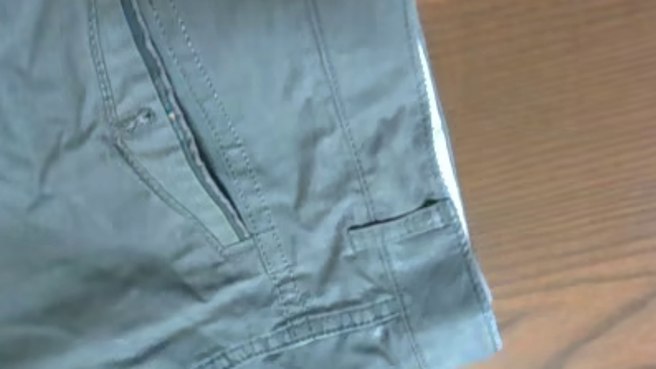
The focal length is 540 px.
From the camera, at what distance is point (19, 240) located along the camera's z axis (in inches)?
9.38

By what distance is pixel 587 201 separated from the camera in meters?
0.315

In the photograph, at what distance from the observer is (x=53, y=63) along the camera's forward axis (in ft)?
0.737

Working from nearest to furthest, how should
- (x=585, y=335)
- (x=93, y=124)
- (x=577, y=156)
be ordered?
1. (x=93, y=124)
2. (x=577, y=156)
3. (x=585, y=335)

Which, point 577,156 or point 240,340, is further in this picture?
point 577,156

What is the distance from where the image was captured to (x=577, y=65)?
0.299m

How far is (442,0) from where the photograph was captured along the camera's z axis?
276mm

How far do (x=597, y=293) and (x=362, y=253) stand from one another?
0.528 feet

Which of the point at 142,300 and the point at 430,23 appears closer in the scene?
the point at 142,300

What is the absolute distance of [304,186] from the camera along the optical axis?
0.819ft

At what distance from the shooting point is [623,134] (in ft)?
1.025

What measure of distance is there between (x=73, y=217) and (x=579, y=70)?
0.268 m

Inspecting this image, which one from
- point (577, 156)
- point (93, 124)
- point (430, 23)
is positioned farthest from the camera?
point (577, 156)

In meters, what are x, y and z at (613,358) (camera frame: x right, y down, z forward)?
(0.175, 0.107, 0.340)

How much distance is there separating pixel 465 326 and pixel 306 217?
9.4cm

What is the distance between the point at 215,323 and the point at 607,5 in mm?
258

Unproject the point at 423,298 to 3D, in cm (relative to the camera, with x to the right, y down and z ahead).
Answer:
(4.6, 5.5, 26.2)

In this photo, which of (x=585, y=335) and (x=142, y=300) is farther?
(x=585, y=335)

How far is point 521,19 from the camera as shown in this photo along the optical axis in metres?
0.287

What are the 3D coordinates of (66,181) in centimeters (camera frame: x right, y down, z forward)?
(-12.0, -0.2, 23.6)

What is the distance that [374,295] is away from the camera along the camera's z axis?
0.261 meters

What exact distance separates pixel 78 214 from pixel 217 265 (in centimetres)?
7.0
